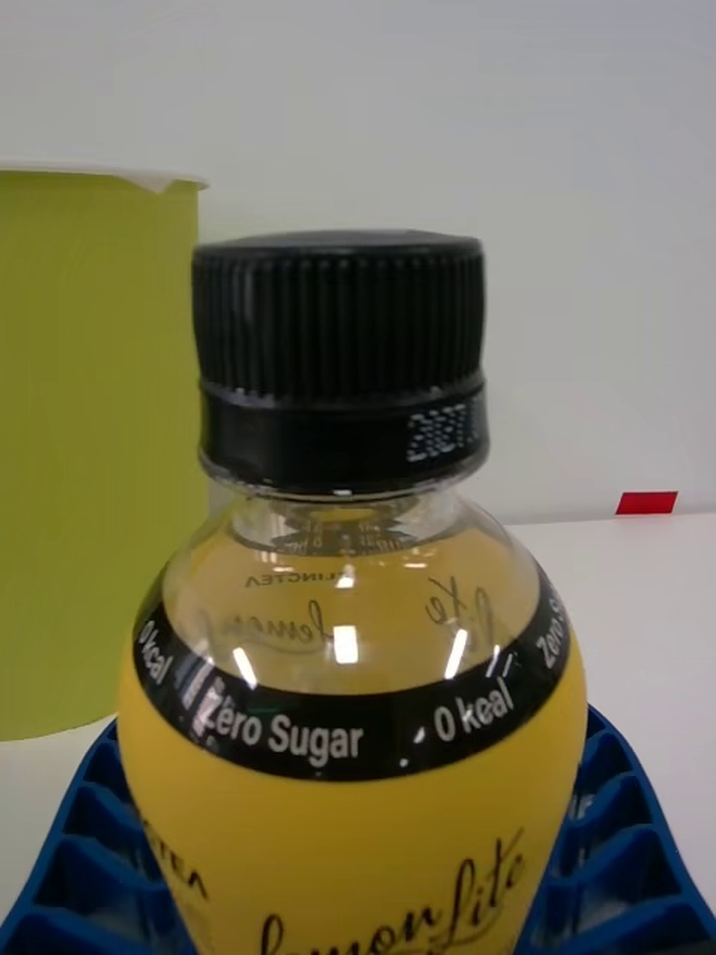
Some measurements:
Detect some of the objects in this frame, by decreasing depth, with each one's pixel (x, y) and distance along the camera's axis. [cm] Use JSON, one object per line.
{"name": "red tape piece", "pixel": [654, 502], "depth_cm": 44.8}
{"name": "green cup", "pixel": [100, 478], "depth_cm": 23.2}

